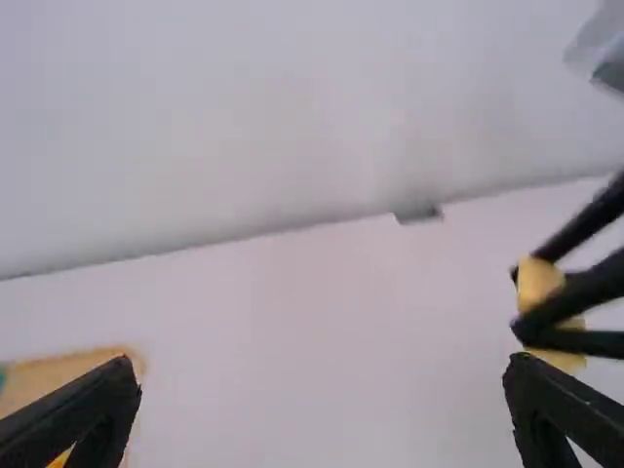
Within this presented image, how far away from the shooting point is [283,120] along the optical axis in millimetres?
468

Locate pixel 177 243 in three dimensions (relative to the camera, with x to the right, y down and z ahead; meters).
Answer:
(-0.213, 0.008, 0.567)

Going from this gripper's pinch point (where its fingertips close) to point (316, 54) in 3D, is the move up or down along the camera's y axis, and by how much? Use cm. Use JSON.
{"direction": "up", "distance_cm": 23.8}

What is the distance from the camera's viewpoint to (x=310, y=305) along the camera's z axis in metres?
0.44

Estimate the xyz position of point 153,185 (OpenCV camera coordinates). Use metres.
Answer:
(-0.220, -0.069, 0.500)

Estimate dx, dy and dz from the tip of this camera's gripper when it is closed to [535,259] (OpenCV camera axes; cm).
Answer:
(10.1, -2.4, 8.3)

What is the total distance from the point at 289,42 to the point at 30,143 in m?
0.32

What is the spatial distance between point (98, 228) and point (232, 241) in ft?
0.62

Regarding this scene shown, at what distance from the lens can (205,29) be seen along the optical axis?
15.28 inches

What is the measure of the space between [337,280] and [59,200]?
0.38 meters

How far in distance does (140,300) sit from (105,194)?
151 mm

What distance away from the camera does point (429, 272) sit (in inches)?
17.89

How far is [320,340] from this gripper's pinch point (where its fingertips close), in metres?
0.32

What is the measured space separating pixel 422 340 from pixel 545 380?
327 mm

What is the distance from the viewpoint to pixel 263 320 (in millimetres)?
429

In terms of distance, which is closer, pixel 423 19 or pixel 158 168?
pixel 423 19

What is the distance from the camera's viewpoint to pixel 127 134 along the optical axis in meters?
0.45

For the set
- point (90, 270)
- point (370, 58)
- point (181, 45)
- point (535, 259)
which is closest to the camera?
point (535, 259)

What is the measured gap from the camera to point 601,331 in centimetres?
14.4

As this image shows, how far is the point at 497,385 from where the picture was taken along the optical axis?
350 millimetres

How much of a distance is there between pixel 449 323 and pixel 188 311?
0.30m

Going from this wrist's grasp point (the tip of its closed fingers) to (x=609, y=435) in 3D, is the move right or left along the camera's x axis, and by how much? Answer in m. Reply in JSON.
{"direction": "right", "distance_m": 0.047}

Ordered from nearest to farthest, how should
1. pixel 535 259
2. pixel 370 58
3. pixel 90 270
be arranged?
pixel 535 259, pixel 370 58, pixel 90 270

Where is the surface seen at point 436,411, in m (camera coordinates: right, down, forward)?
(0.104, 0.156, 0.339)

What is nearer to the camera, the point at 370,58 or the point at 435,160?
the point at 370,58

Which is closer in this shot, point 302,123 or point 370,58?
point 370,58

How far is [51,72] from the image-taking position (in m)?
0.39
